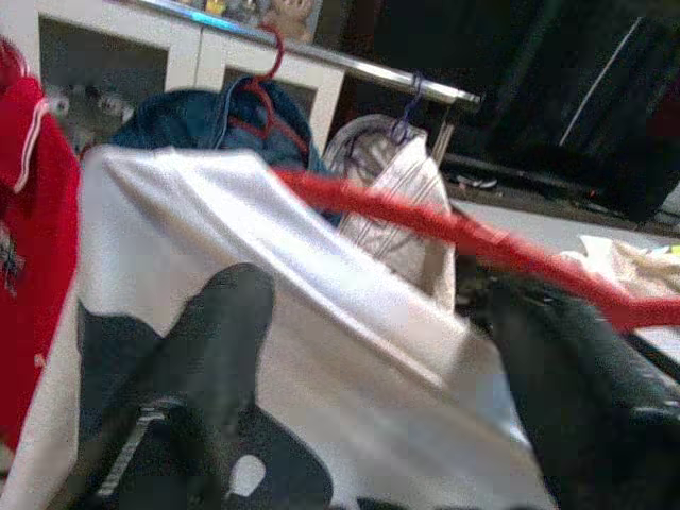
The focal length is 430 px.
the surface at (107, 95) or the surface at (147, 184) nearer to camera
The surface at (147, 184) sits closer.

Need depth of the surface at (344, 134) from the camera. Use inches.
29.2 inches or so.

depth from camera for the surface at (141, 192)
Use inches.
Somewhere near 4.7 inches.

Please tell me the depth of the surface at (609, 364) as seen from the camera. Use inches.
It's 2.6 inches away.

